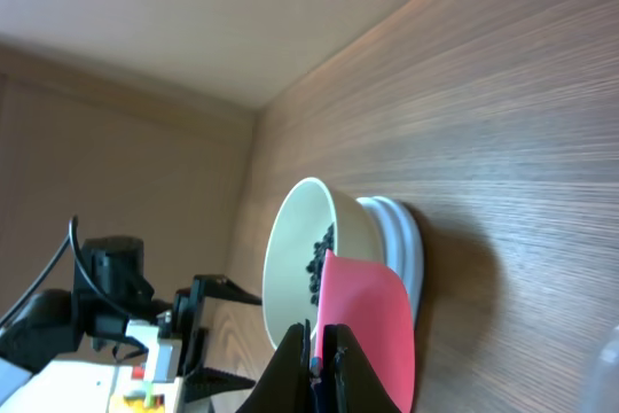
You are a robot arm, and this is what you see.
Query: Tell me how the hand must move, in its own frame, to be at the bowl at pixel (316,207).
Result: 0.7 cm to the left / 10.0 cm down / 30.1 cm forward
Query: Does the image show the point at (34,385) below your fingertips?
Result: Yes
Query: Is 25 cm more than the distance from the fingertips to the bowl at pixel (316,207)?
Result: No
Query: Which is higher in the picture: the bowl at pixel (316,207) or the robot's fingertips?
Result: The bowl at pixel (316,207)
